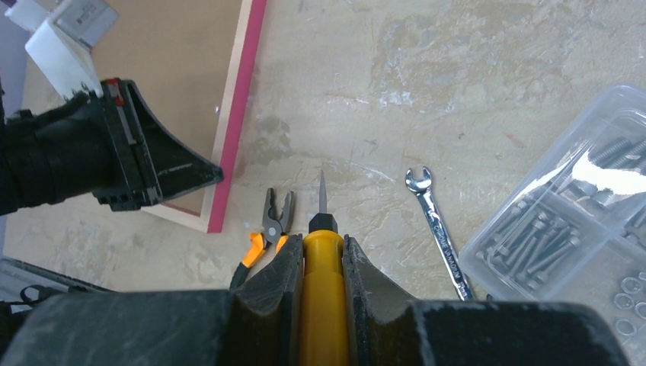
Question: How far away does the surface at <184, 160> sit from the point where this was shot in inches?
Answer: 11.6

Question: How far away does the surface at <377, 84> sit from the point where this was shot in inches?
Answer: 11.1

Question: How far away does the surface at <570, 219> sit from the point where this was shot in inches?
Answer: 8.0

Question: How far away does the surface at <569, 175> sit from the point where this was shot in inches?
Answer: 8.2

